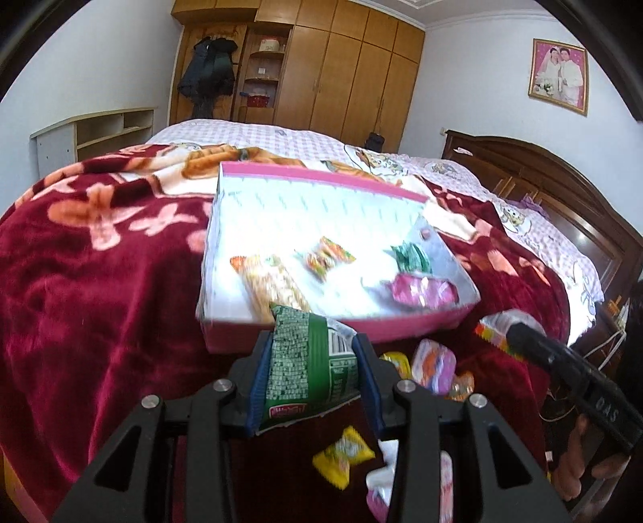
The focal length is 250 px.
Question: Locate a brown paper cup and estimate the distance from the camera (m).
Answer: This photo doesn't show any brown paper cup.

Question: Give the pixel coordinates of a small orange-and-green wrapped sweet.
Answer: (326,258)

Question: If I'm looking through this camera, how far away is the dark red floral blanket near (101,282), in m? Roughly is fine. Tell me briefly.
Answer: 0.18 m, roughly.

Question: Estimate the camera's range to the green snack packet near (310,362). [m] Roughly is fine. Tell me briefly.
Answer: Approximately 0.10 m.

